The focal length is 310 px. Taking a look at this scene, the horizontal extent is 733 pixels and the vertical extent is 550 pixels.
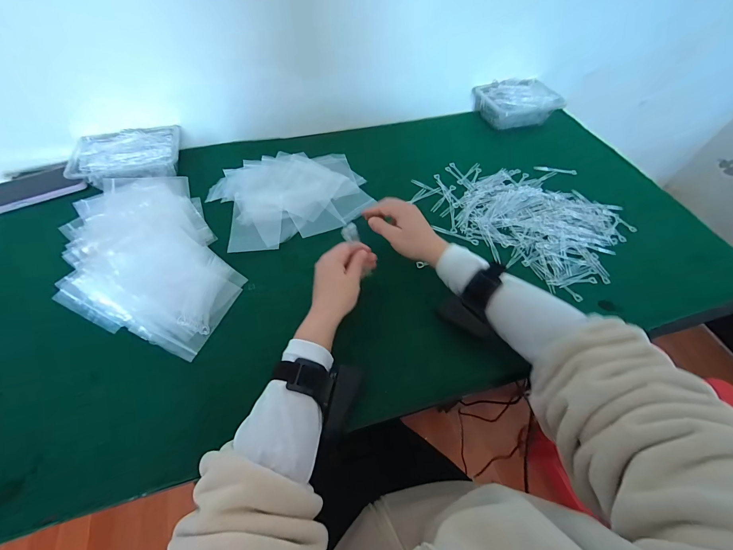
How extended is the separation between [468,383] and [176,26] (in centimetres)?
93.1

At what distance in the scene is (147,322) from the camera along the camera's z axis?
15.81 inches

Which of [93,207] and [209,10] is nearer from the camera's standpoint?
[93,207]

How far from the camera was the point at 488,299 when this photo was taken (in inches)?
15.61

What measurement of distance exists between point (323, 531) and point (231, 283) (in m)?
0.33

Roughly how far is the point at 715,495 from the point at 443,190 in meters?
0.51

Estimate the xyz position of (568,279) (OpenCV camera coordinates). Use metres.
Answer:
(0.313, 0.007, 0.488)

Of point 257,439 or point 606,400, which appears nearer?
point 606,400

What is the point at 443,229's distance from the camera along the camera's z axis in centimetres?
54.7

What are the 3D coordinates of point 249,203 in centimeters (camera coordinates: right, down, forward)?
(-20.4, -12.4, 54.6)

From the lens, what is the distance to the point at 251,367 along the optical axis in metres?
0.47

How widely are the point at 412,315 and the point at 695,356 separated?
1.42 meters

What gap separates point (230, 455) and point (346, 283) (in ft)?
0.71

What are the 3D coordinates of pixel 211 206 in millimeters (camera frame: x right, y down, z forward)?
(-268, -119, 542)

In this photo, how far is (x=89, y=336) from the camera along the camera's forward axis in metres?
0.56

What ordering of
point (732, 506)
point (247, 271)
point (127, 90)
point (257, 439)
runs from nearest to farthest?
point (732, 506), point (257, 439), point (247, 271), point (127, 90)

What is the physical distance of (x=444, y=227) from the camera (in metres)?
0.56

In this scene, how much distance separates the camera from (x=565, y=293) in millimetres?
479

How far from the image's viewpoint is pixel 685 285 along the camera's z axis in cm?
65.9

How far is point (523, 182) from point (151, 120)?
85.1 cm

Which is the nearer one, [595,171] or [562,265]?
[562,265]

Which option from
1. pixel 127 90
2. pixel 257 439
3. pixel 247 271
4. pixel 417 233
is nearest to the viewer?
pixel 257 439

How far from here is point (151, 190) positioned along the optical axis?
501 mm
